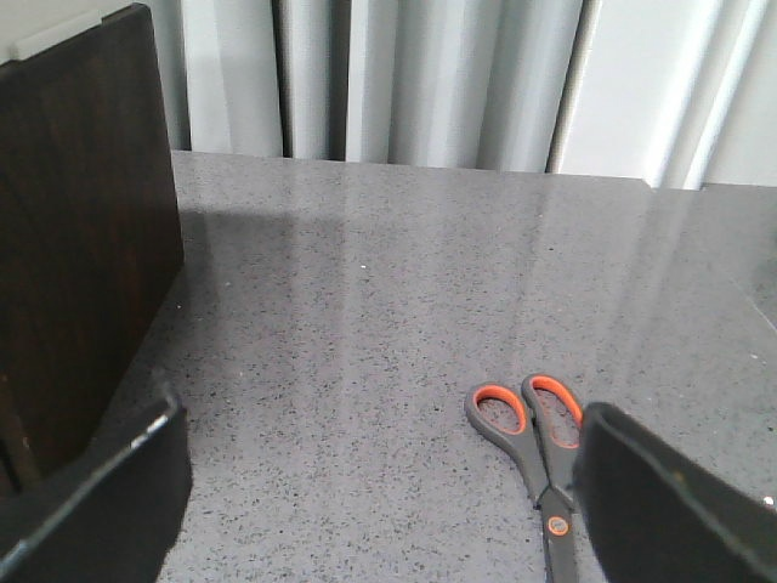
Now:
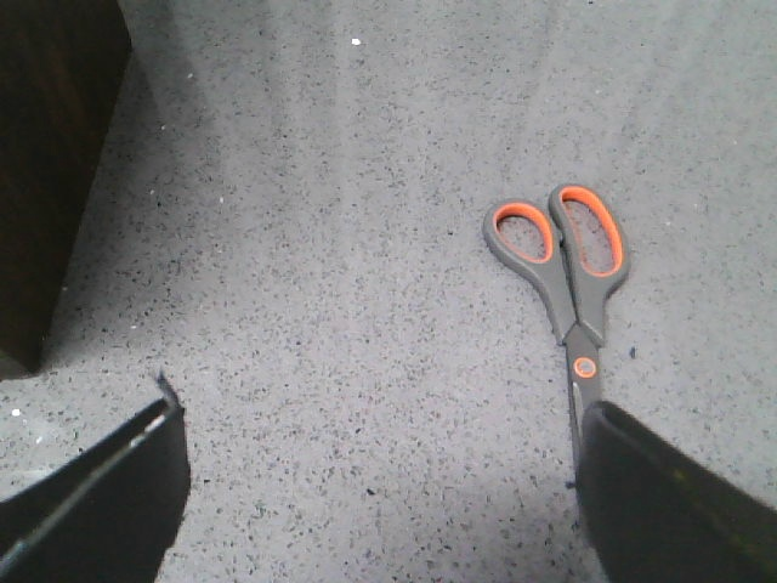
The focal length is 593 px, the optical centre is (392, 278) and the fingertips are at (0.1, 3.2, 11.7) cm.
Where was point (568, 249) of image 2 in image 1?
[540, 425]
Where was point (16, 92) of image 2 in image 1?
[101, 270]
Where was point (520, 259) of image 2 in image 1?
[497, 430]
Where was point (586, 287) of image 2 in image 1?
[557, 457]
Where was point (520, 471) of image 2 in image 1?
out of view
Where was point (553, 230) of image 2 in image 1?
[525, 408]
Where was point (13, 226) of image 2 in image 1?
[74, 370]
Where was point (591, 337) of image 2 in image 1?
[563, 501]
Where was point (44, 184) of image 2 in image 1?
[101, 345]
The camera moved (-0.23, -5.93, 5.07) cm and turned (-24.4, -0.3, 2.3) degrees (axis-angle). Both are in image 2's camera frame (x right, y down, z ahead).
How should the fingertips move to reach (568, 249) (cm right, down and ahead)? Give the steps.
Match in image 1: (540, 425)
Lens distortion: small
With the camera's turn undone = (540, 425) rotated by (24.4, 0.3, -2.3) degrees = (542, 162)
Parallax in y = 162 - 249 = -87 px
Pixels from centre = 162 - 278 = -116 px
Depth = (focal length × move down - pixels from centre × move ahead) / parallax = (593 × (-5.93) - (-116) × 5.07) / (-87) = (-3516.49 - (-588.12)) / (-87) = -2928.37 / (-87) = 33.7 cm
Right of the camera = (x - centre x) × depth / focal length = (568 - 392) × 33.7 / 593 = 10.0 cm
Down from the camera = (y - centre y) × depth / focal length = (249 - 278) × 33.7 / 593 = -1.6 cm
Offset = (right, down, depth) - fingertips = (10.0, -1.6, 33.7) - (0.1, 3.2, 11.7) = (9.9, -4.8, 22.0) cm
If I closed now, would that point be between the fingertips? no
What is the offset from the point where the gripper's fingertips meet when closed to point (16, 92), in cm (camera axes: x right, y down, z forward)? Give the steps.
Match in image 1: (101, 270)
Lens distortion: small
With the camera's turn undone = (101, 270) rotated by (24.4, 0.3, -2.3) degrees = (71, 13)
Parallax in y = 13 - 92 = -79 px
Pixels from centre = 13 - 278 = -265 px
Depth = (focal length × move down - pixels from centre × move ahead) / parallax = (593 × (-5.93) - (-265) × 5.07) / (-79) = (-3516.49 - (-1343.55)) / (-79) = -2172.94 / (-79) = 27.5 cm
Right of the camera ≈ -17.2 cm
Down from the camera ≈ -8.6 cm
Offset = (right, down, depth) - fingertips = (-17.2, -8.6, 27.5) - (0.1, 3.2, 11.7) = (-17.3, -11.8, 15.8) cm
If I closed now, would that point be between the fingertips? no
